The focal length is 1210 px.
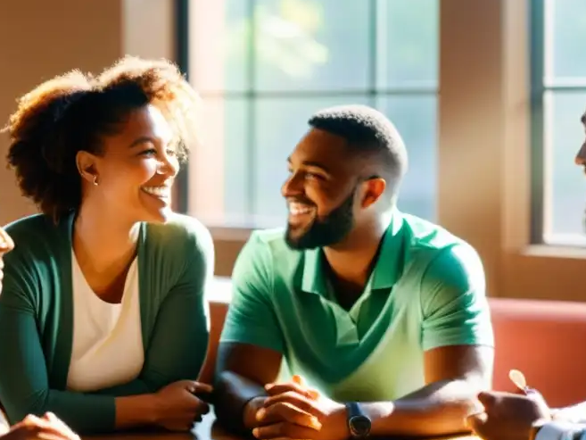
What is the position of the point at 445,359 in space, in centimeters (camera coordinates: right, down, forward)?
(31, 29, 250)

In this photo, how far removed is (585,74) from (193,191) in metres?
1.55

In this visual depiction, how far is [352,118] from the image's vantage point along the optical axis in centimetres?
269

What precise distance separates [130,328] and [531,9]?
186 centimetres

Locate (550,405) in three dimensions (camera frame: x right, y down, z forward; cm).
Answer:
(63, 46, 299)

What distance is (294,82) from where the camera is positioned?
14.4ft

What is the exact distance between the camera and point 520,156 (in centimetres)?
379

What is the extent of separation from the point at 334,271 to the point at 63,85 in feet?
2.42

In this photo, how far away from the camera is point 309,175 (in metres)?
2.66

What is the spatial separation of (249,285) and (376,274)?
297mm

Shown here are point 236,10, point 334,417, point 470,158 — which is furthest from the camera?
point 236,10

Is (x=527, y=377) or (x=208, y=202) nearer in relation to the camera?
(x=527, y=377)

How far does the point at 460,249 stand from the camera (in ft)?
8.67

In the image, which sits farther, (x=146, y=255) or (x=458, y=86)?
(x=458, y=86)

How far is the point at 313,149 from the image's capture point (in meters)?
2.67

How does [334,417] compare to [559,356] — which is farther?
[559,356]

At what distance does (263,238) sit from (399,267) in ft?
1.12

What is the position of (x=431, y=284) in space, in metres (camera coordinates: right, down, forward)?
(0.29, 0.14, 2.56)

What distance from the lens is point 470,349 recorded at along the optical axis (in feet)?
8.17

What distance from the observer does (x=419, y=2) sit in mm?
4115

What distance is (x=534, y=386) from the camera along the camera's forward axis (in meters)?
3.00

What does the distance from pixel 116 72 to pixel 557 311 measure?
4.11 ft

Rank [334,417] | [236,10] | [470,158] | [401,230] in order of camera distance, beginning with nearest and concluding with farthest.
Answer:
1. [334,417]
2. [401,230]
3. [470,158]
4. [236,10]
